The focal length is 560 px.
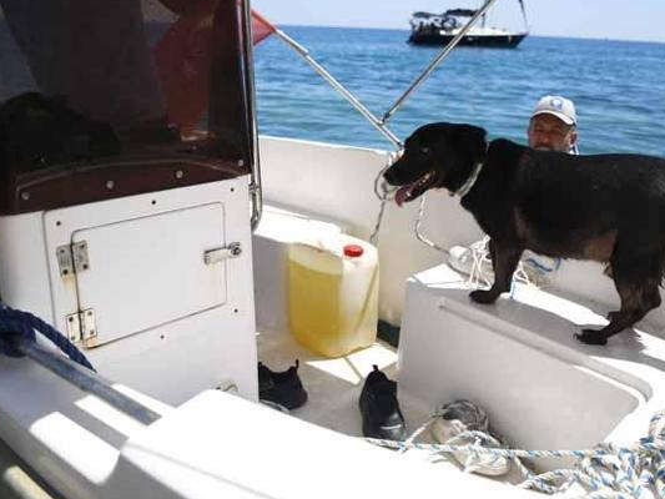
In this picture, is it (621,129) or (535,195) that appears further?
(621,129)

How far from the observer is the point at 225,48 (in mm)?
1636

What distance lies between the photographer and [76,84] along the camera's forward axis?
1.38m

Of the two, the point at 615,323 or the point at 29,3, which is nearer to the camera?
the point at 29,3

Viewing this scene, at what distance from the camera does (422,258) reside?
10.00ft

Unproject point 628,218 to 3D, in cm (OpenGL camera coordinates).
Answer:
(104, 11, -194)

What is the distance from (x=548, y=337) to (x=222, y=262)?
1216 millimetres

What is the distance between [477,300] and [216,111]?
51.1 inches

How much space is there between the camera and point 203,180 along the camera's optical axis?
1.65 meters

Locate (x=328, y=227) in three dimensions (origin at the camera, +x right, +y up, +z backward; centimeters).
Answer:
(-2, 12, -311)

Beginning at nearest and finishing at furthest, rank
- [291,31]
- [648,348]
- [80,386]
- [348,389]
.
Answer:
1. [80,386]
2. [648,348]
3. [348,389]
4. [291,31]

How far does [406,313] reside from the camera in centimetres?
251

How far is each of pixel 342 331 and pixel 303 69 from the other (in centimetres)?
1844

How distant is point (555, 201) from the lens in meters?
2.10

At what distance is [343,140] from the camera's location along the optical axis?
38.1ft

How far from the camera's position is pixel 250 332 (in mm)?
1879

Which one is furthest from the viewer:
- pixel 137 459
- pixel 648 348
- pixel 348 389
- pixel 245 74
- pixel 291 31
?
pixel 291 31

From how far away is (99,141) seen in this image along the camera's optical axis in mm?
1438

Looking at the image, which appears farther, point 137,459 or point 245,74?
point 245,74

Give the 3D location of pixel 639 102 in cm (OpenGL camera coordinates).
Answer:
(895, 427, -1609)

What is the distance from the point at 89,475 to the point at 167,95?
1020 mm

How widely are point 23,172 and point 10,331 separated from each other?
0.39 m

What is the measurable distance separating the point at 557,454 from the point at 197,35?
4.56 ft
